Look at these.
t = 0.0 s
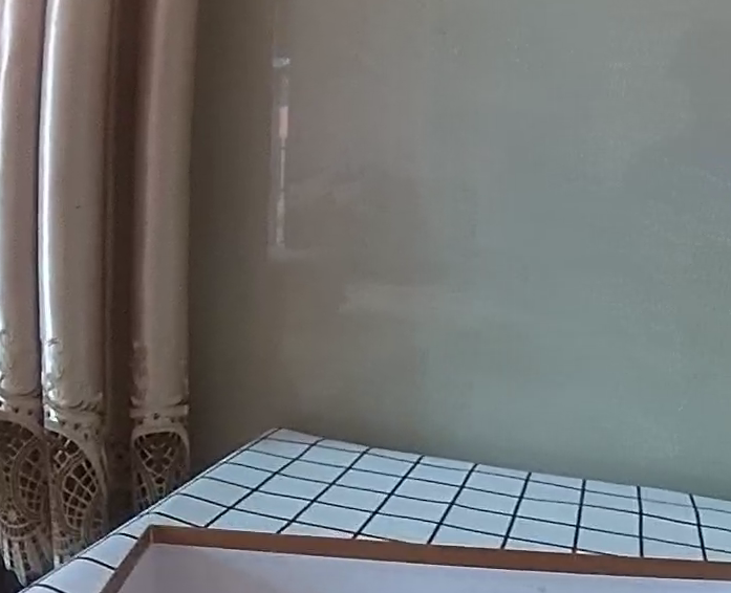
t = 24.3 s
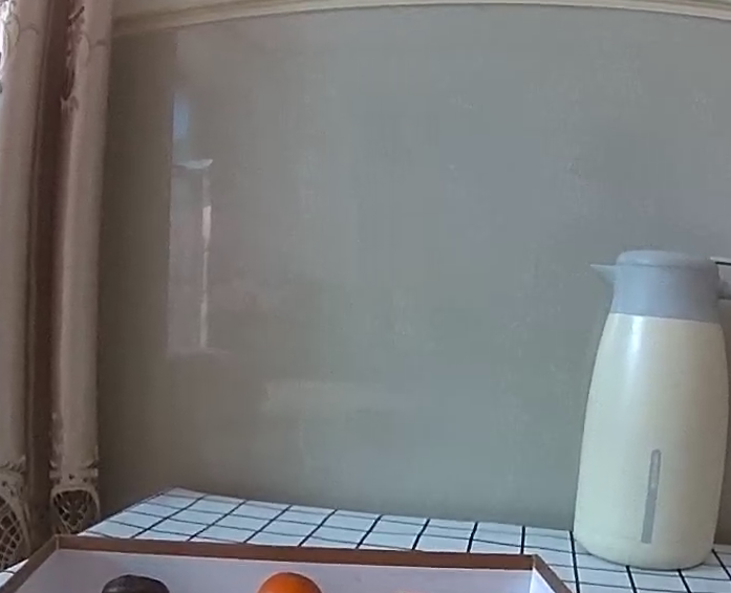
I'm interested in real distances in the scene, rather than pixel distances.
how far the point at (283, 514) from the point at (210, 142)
About 0.424 m apart.
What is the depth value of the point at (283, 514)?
0.749 m.
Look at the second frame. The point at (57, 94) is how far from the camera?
I'd say 0.817 m.
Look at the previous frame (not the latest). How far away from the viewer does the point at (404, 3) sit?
Approximately 0.696 m.
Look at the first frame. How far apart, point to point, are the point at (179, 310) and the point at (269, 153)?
The distance is about 0.173 m.
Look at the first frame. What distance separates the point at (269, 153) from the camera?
I'd say 0.744 m.
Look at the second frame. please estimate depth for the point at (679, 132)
It's about 0.765 m away.
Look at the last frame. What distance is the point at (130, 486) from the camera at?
It's about 0.870 m away.
